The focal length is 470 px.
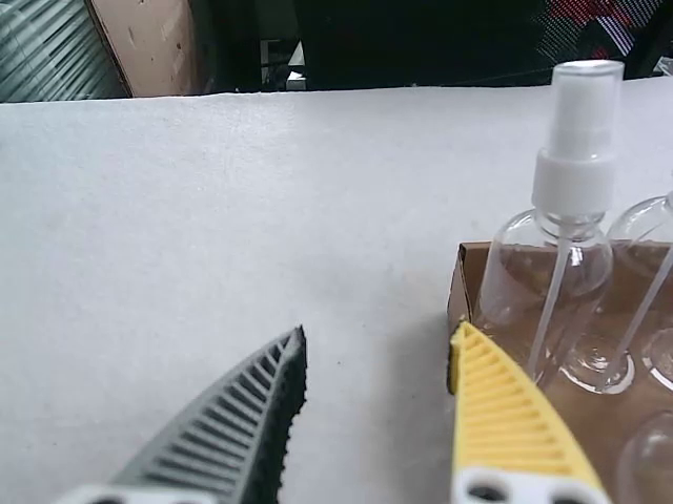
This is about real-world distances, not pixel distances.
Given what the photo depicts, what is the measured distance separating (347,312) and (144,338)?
111mm

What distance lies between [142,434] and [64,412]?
0.140 feet

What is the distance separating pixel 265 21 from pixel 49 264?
4.731 ft

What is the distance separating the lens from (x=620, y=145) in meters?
0.373

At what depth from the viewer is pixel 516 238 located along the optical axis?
0.177 meters

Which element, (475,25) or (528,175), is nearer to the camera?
(528,175)

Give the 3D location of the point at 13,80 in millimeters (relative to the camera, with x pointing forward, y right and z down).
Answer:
(793, -543, -291)

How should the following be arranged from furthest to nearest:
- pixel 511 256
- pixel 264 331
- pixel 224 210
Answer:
pixel 224 210 → pixel 264 331 → pixel 511 256

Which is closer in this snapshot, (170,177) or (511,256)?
(511,256)

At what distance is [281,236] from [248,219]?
0.029 metres

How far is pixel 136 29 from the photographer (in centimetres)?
102.0

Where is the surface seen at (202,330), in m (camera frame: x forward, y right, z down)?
(0.261, -0.074, 0.042)

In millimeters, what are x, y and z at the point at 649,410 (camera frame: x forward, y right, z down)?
(223, 147, 74)

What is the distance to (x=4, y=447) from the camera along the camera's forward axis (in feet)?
0.717

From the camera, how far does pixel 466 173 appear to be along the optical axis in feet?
1.149

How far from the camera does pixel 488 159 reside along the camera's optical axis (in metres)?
0.363

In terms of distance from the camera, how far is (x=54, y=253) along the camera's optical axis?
305 millimetres

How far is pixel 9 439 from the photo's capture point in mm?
221

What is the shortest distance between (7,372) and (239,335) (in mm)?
119

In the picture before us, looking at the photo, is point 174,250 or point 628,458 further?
point 174,250

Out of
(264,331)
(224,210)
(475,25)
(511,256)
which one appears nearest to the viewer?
(511,256)

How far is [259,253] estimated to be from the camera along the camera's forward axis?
11.81 inches

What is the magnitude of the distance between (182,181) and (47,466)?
0.674ft
